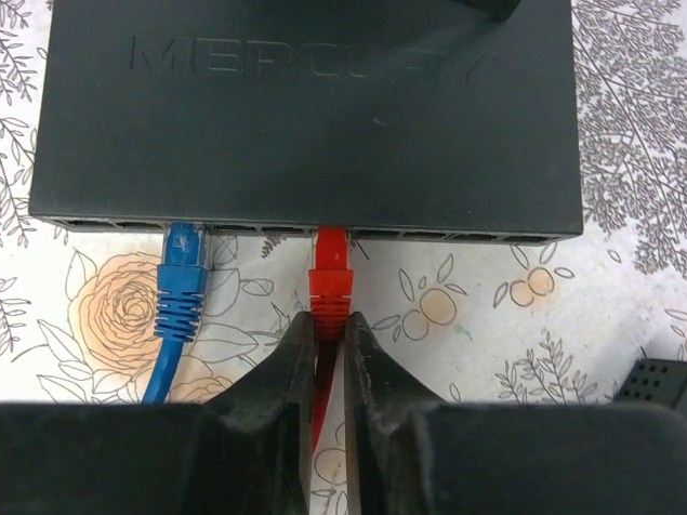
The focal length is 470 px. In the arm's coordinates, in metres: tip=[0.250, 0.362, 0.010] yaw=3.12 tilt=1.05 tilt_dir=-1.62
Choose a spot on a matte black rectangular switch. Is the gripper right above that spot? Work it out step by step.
Matte black rectangular switch: pixel (302, 119)
Going straight down, the gripper lands at: (329, 322)
Offset right in the picture ~ -0.008 m
Offset up in the picture ~ 0.057 m
Picture right, in the arm's axes = (cos(yaw), sin(yaw)) = (cos(3.12), sin(3.12)) = (-1.000, 0.022)
Picture up, in the arm's axes = (-sin(yaw), cos(yaw)) = (-0.022, -1.000)
Move = offset right * picture right + offset up * picture up = -0.008 * (-1.000, 0.022) + 0.057 * (-0.022, -1.000) = (0.007, -0.057) m
Goal = tip + move = (0.250, 0.362) + (0.007, -0.057) = (0.257, 0.305) m
Distance to move = sqrt(0.007**2 + (-0.057)**2) = 0.057 m
Lined up (within 0.02 m)? 0.057 >= 0.02, so no
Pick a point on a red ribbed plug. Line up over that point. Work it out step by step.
Red ribbed plug: pixel (331, 265)
Going straight down, the gripper lands at: (329, 322)
Offset right in the picture ~ 0.000 m
Offset up in the picture ~ 0.015 m
Picture right, in the arm's axes = (cos(yaw), sin(yaw)) = (cos(3.12), sin(3.12)) = (-1.000, 0.022)
Picture up, in the arm's axes = (-sin(yaw), cos(yaw)) = (-0.022, -1.000)
Move = offset right * picture right + offset up * picture up = 0.000 * (-1.000, 0.022) + 0.015 * (-0.022, -1.000) = (0.000, -0.015) m
Goal = tip + move = (0.250, 0.362) + (0.000, -0.015) = (0.250, 0.347) m
Distance to move = sqrt(0.000**2 + (-0.015)**2) = 0.015 m
Lined up already (within 0.02 m)? 0.015 < 0.02, so yes
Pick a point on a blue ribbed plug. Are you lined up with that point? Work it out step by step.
Blue ribbed plug: pixel (181, 271)
Going straight down, the gripper lands at: (329, 322)
Offset right in the picture ~ -0.043 m
Offset up in the picture ~ 0.014 m
Picture right, in the arm's axes = (cos(yaw), sin(yaw)) = (cos(3.12), sin(3.12)) = (-1.000, 0.022)
Picture up, in the arm's axes = (-sin(yaw), cos(yaw)) = (-0.022, -1.000)
Move = offset right * picture right + offset up * picture up = -0.043 * (-1.000, 0.022) + 0.014 * (-0.022, -1.000) = (0.043, -0.015) m
Goal = tip + move = (0.250, 0.362) + (0.043, -0.015) = (0.293, 0.347) m
Distance to move = sqrt(0.043**2 + (-0.015)**2) = 0.046 m
Lined up (within 0.02 m)? 0.046 >= 0.02, so no
